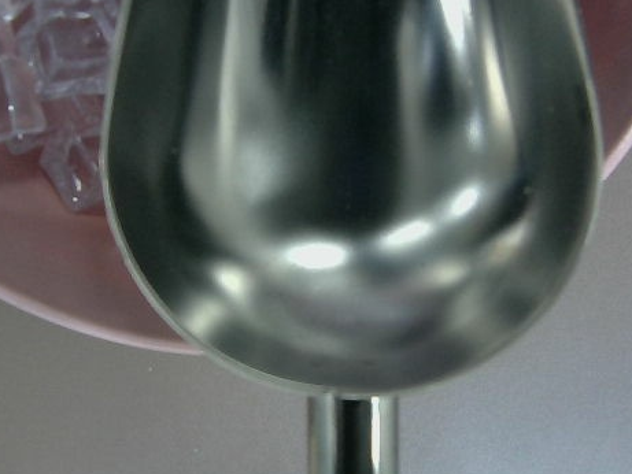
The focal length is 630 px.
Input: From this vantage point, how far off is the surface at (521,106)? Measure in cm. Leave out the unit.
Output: 14.1
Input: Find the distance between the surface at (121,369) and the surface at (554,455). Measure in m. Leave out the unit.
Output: 0.206
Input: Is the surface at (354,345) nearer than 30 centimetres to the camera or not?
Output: yes
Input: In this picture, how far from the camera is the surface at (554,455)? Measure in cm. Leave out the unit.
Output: 31.0
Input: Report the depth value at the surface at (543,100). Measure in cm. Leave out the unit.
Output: 14.0
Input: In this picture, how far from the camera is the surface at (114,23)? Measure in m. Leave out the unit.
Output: 0.160
